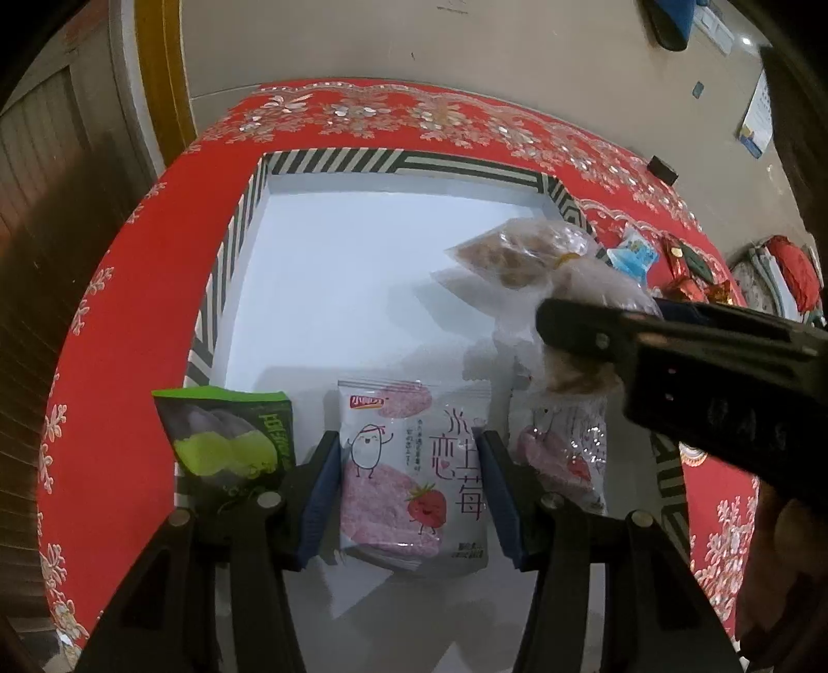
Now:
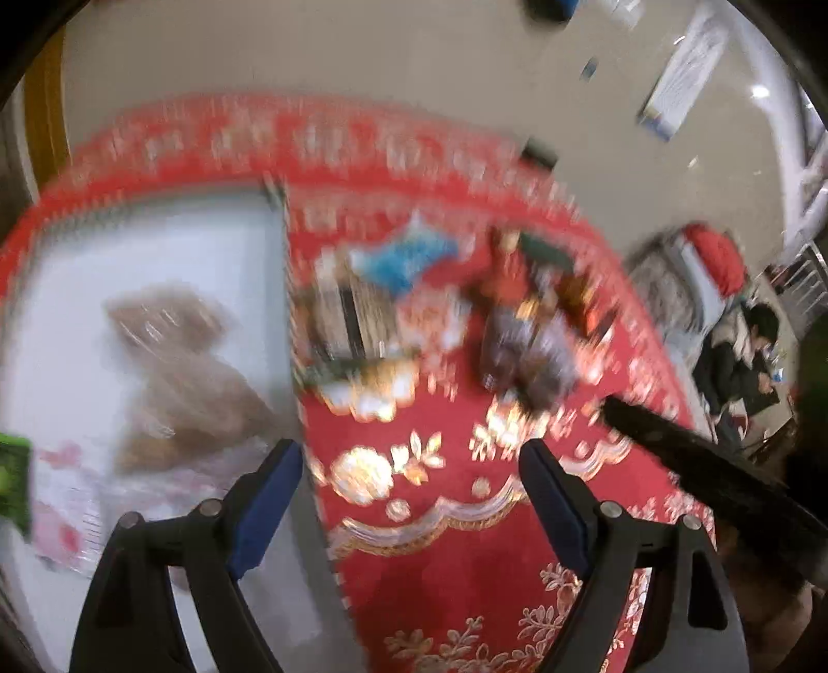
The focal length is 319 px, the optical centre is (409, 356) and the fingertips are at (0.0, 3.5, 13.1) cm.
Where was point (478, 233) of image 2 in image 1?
[655, 240]
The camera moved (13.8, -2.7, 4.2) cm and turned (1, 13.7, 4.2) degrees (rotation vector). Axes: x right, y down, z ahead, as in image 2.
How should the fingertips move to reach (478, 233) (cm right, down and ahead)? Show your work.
Same point in image 1: (655, 240)
Lens distortion: too large to triangulate
Depth by eye: about 29.9 cm
Right of the camera: about 7.0 cm
Down from the camera: about -12.3 cm
From the fingertips = (right, down, depth) - fingertips = (7.0, -12.3, 29.9) - (0.0, 3.5, 13.1) = (7.0, -15.8, 16.8) cm
Between the fingers? no
